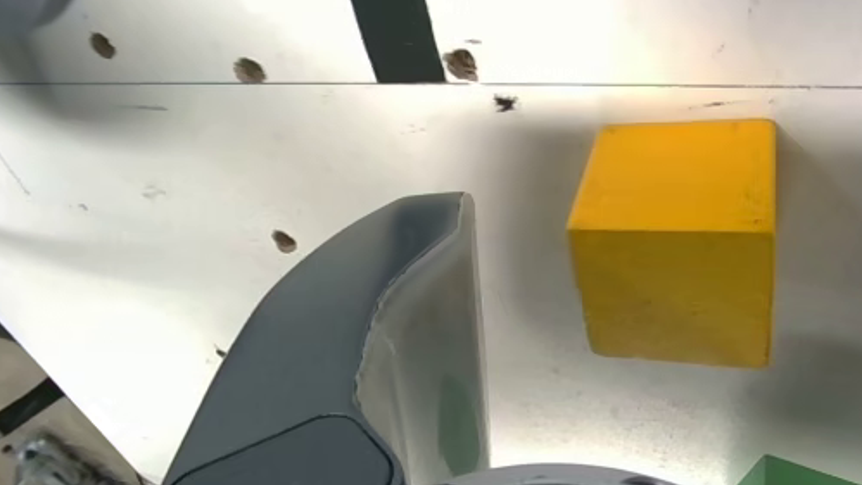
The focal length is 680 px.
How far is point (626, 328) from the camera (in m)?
0.15
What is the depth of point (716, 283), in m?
0.14
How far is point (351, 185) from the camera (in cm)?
20.9
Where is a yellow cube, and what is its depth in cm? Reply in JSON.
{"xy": [674, 244], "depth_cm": 13.3}
